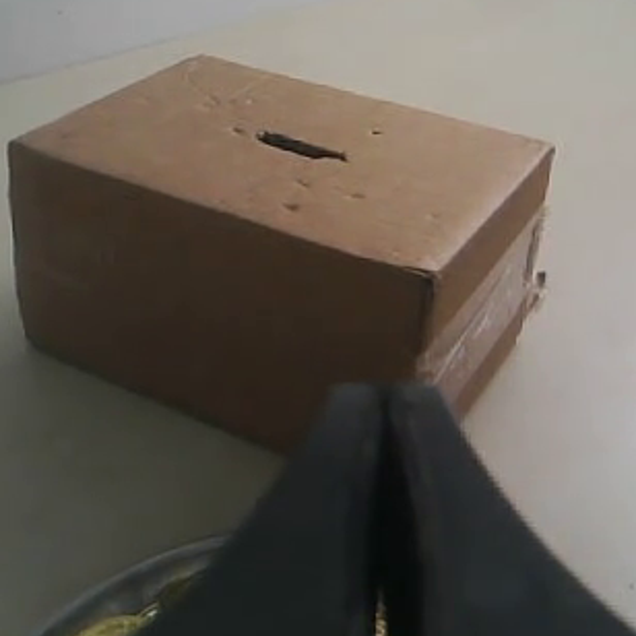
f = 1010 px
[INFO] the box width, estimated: 0.16 meters
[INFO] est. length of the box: 0.23 meters
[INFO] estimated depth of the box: 0.37 meters
